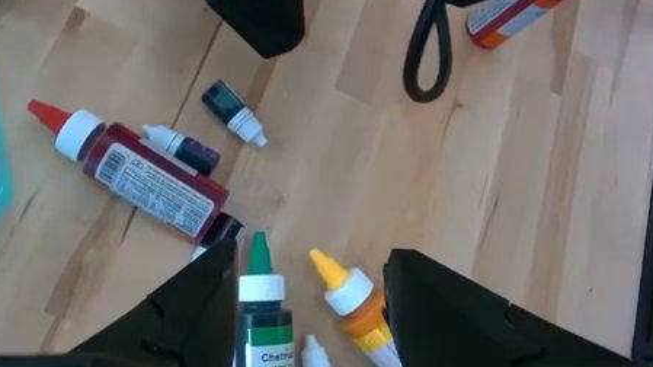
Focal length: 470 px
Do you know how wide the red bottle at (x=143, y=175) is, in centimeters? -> 3.1
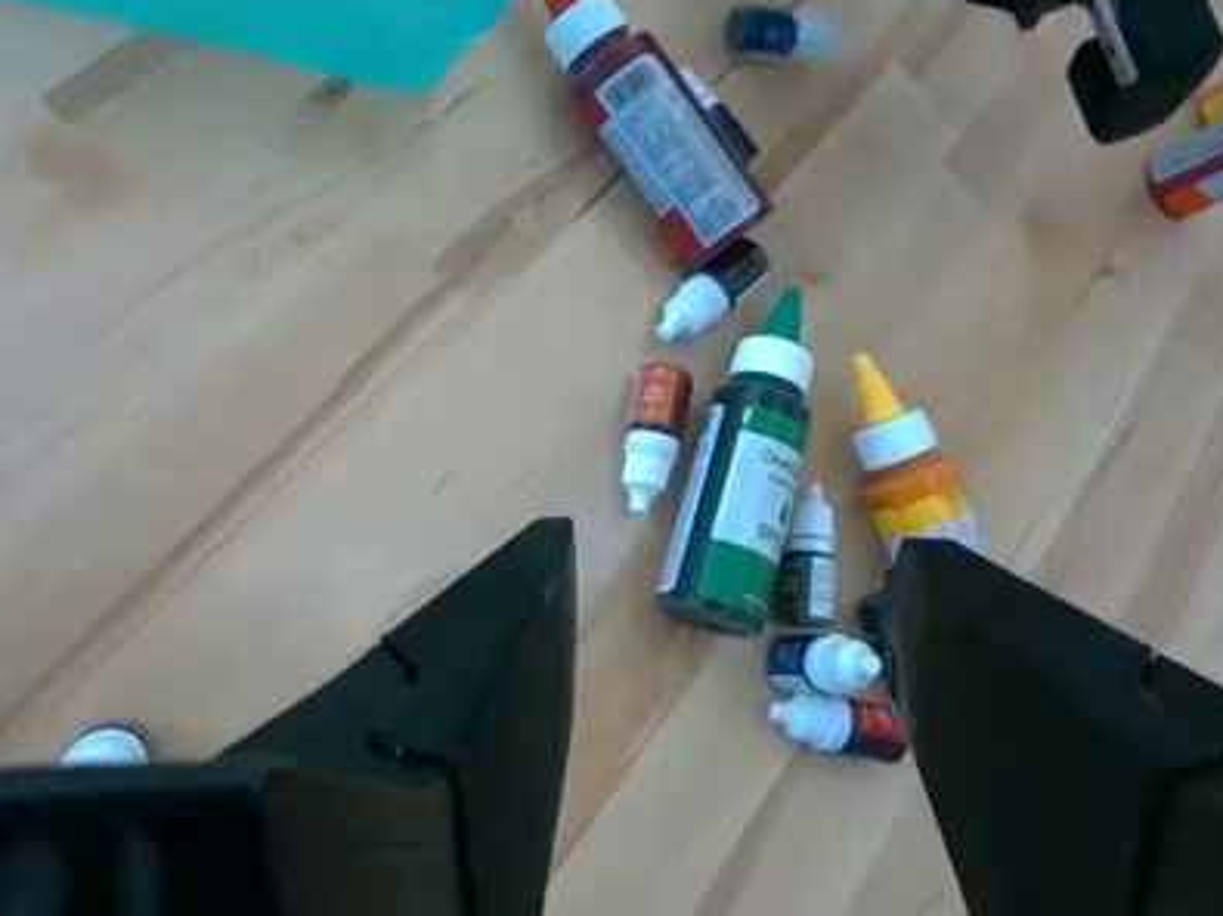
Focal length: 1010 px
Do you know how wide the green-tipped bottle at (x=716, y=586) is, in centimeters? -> 3.2
